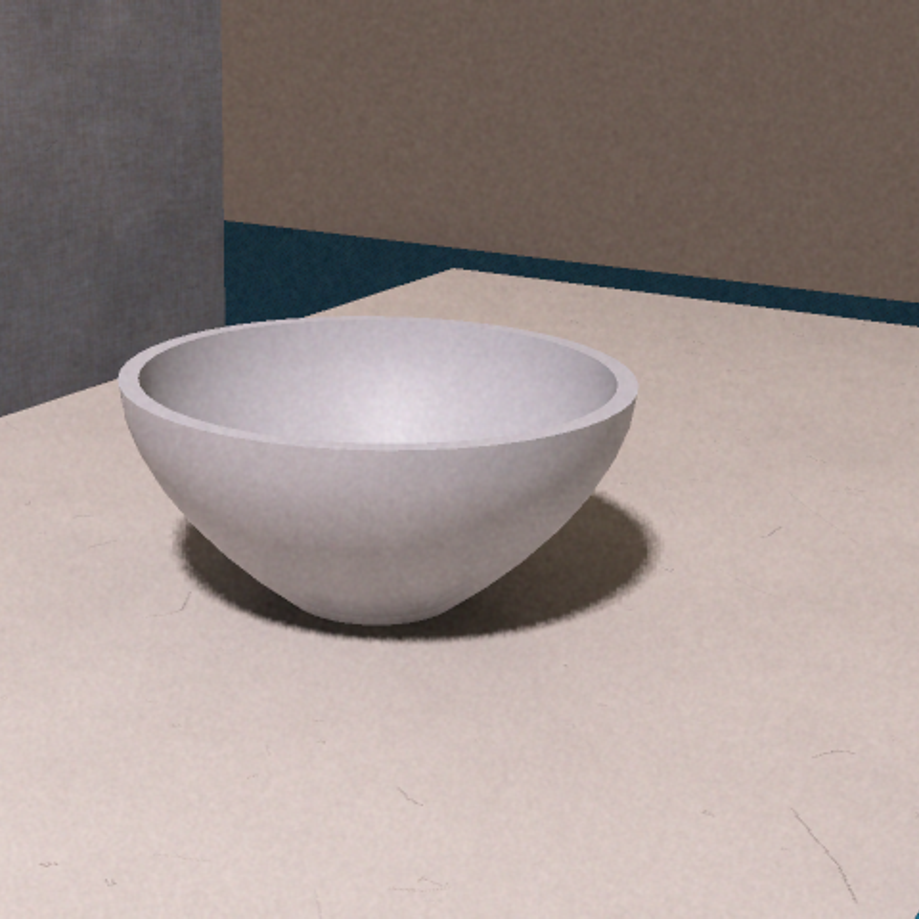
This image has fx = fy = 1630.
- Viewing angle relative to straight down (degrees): 72 degrees
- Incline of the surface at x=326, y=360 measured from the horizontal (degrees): 72 degrees
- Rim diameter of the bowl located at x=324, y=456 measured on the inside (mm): 103 millimeters
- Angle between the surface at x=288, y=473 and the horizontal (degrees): 80 degrees
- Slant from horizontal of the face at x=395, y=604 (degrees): 42 degrees
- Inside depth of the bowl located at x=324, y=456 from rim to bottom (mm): 45 millimeters
